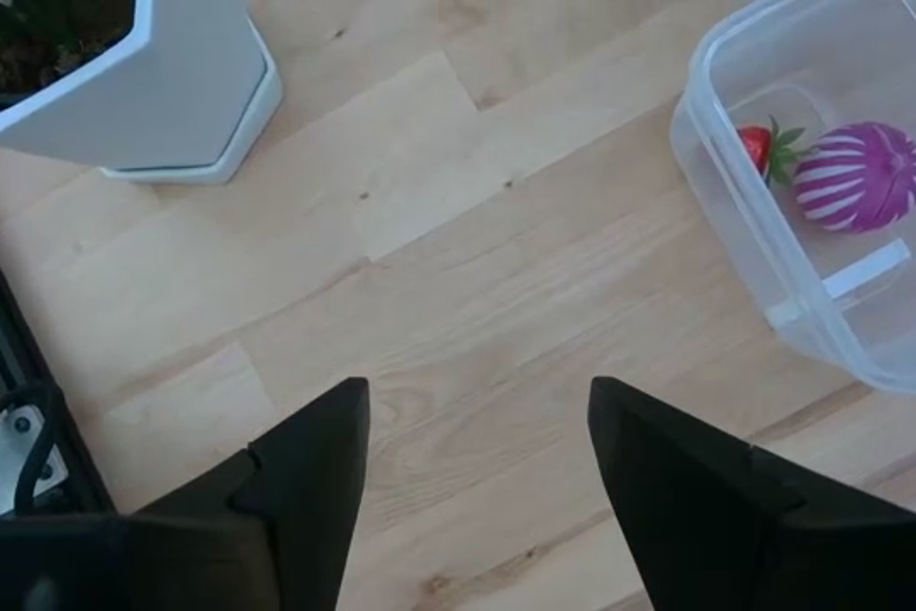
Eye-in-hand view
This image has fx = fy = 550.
shift to point the gripper at the purple striped ball ... 19.4 centimetres to the right, 2.7 centimetres up.
alignment offset from the gripper's centerline to the strawberry at (765,143) ... 16.1 centimetres to the right, 4.1 centimetres up.
fingertip plane to the strawberry at (765,143) ... 19.8 centimetres.
fingertip plane to the purple striped ball ... 17.1 centimetres.
